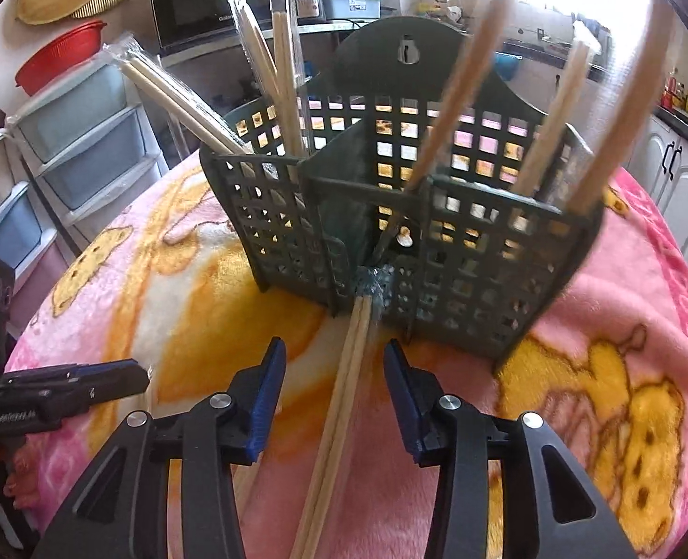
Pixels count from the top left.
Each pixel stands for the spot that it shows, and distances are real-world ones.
Distance, the point at [506, 291] to the point at [532, 261]? -> approximately 2.1cm
Checking: how far is the point at [318, 503] from my camera right now? -> approximately 10.5cm
How far is the point at [506, 291] from where the picture was taken? -> approximately 11.0cm
How far from the camera would you say the point at [320, 291] is? -> approximately 17.8cm
What depth would a depth sensor at the camera report for the point at [136, 118]? -> approximately 50.7cm
Which is nearer to the camera, would you say: the point at [289, 352] or the point at [532, 261]? -> the point at [532, 261]
